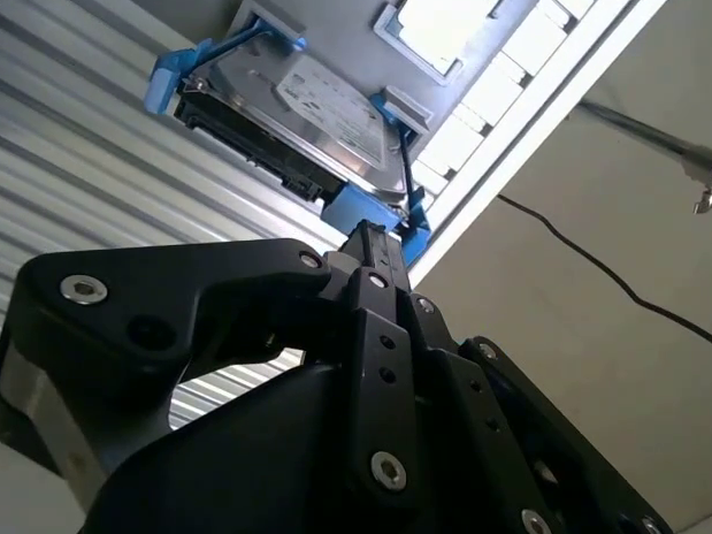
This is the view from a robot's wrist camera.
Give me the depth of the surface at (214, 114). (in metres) 0.168
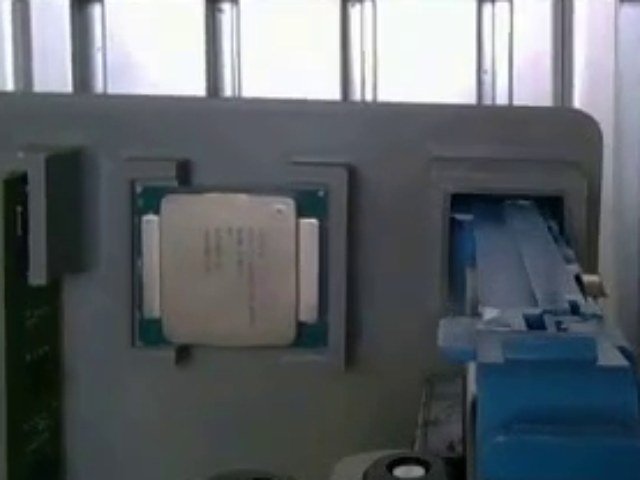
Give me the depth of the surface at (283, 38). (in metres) 0.272
